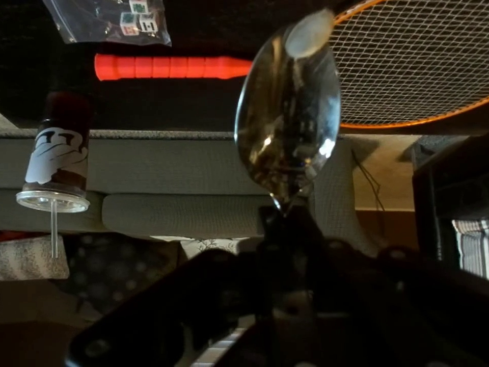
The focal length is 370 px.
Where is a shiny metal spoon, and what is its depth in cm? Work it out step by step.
Pixel: (288, 105)
Edges: (279, 209), (297, 23)
Apparent span = √((297 - 279)² + (209 - 23)²) = 187 px
True span ≈ 7.4 cm
Distance = focal length · true span / apparent span = 370 · 7.4 / 187 = 14.6 cm
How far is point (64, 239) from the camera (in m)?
1.870
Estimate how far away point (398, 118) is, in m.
0.540
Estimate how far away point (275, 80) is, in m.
0.147
